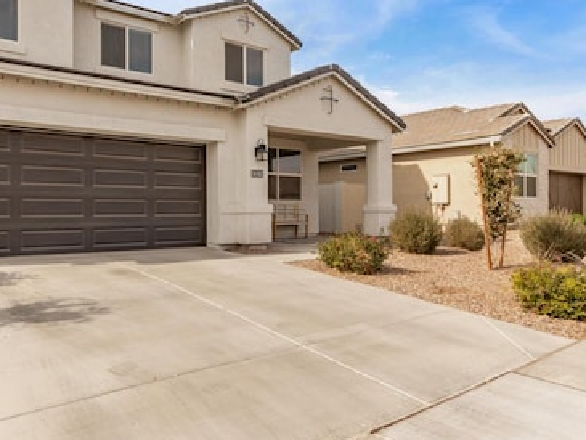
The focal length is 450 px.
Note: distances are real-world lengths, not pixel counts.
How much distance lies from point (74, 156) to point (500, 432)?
30.1ft

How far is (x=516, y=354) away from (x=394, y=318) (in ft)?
4.62

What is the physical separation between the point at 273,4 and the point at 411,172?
8.95 m

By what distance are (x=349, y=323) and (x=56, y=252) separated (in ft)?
22.3

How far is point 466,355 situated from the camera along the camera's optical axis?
16.8ft

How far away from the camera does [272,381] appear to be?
399 centimetres

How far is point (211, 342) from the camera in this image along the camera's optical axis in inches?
188

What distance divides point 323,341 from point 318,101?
370 inches

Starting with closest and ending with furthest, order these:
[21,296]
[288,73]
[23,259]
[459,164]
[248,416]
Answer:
[248,416]
[21,296]
[23,259]
[288,73]
[459,164]

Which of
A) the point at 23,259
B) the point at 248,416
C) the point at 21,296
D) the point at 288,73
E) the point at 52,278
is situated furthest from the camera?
the point at 288,73

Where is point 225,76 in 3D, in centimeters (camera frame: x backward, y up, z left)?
(-1403, 455, 218)

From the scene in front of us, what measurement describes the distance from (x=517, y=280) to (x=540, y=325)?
3.18ft

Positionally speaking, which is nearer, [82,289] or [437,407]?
[437,407]

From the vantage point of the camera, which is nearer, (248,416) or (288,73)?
(248,416)

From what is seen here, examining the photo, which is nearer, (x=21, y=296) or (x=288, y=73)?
(x=21, y=296)

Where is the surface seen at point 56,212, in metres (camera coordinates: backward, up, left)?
(-9.22, 0.16, 5.16)

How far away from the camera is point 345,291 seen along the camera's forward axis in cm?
755

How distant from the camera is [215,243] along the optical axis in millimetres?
11648

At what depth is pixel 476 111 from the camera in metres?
20.8

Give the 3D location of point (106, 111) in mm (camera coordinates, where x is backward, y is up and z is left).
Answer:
(-9683, 2460, 4229)

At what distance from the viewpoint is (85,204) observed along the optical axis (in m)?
9.65

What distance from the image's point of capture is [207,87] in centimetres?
1350

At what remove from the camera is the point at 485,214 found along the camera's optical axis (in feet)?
33.5
